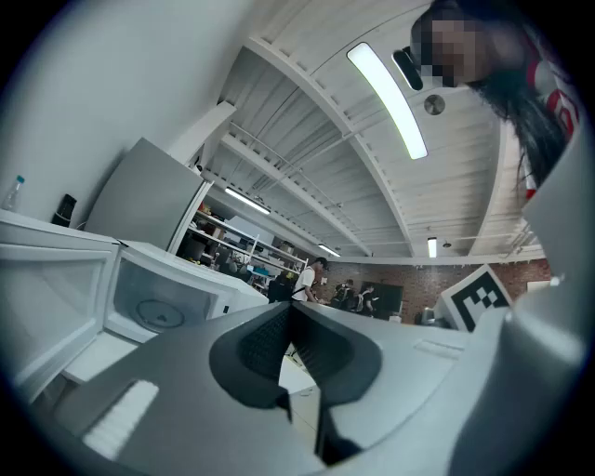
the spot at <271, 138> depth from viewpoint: 1897 millimeters
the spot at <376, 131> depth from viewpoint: 1328 millimeters
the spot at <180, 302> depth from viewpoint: 438 millimeters
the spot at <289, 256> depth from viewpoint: 4084 millimeters
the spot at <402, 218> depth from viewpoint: 2346 millimeters
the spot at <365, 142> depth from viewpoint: 1519 millimeters
